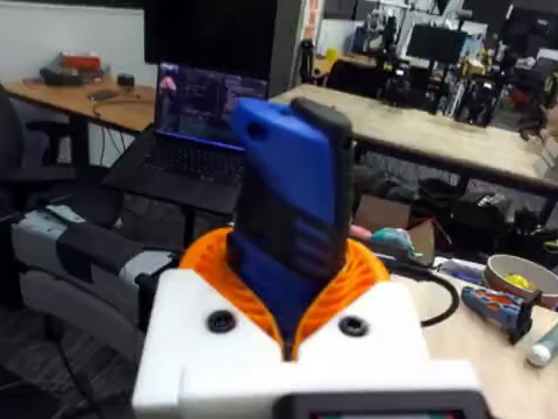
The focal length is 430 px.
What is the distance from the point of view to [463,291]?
2.621 ft

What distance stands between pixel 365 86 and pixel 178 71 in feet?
9.120

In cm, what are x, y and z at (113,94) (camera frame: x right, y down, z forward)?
(-77.6, -53.7, 198.0)

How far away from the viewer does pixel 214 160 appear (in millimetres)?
1112

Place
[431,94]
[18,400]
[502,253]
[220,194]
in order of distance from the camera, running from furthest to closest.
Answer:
[431,94], [502,253], [18,400], [220,194]

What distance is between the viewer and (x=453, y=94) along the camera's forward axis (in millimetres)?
4041

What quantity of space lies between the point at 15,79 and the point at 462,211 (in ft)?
7.905

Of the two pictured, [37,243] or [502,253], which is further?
[502,253]

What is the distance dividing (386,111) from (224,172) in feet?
5.479

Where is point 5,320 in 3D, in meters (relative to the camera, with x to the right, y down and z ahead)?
(-1.084, 0.440, 1.686)

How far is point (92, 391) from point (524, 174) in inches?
75.45

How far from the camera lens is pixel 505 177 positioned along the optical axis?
1854mm

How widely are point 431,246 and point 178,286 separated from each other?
39.51 inches

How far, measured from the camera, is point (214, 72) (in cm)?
108.5

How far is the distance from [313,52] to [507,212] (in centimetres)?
178.2

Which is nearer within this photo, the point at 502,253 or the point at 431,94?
the point at 502,253

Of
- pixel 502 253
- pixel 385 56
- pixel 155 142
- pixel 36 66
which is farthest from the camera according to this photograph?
pixel 385 56

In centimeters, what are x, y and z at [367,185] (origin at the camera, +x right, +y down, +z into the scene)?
(55.0, -14.9, 263.6)

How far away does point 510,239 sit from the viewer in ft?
7.596

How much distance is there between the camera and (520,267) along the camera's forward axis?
0.926 m

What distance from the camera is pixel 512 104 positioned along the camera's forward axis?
551.1cm

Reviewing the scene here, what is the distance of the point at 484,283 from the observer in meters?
0.921

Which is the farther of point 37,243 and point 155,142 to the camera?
point 155,142
